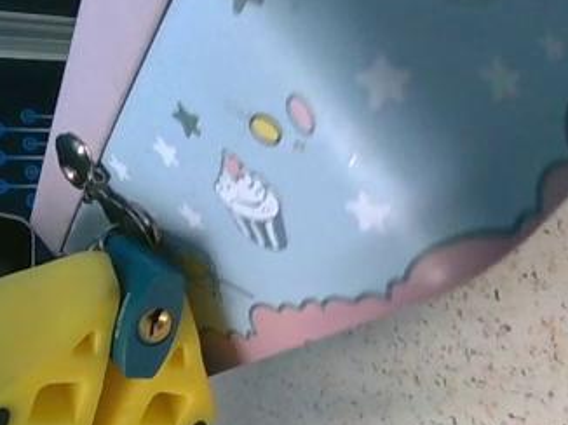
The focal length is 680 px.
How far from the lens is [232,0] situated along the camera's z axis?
94 millimetres

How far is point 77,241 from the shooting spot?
194 millimetres

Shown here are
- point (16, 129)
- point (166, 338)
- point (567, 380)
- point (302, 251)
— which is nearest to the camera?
point (302, 251)

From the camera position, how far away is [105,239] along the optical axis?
0.154 meters

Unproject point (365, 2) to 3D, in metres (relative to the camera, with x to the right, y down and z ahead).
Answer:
(0.010, -0.026, 0.091)

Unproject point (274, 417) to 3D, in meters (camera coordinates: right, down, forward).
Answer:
(-0.006, 0.121, 0.395)

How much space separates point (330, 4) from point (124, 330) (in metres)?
0.078

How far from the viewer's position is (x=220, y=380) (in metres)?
0.479

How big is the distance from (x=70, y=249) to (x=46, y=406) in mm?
72

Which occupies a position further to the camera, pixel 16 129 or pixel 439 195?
pixel 16 129

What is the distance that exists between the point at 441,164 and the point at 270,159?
26mm

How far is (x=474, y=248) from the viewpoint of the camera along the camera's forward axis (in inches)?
3.66

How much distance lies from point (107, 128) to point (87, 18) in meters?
0.025

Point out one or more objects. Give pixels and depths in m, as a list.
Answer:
- pale blue tin [453, 67]: 0.092 m
- small teal-blue padlock [148, 319]: 0.140 m

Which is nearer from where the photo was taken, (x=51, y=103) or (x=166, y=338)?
(x=166, y=338)

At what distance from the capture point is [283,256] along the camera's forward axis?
0.116m

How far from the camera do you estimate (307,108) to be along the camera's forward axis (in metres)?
0.095

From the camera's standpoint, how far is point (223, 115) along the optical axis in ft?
0.349
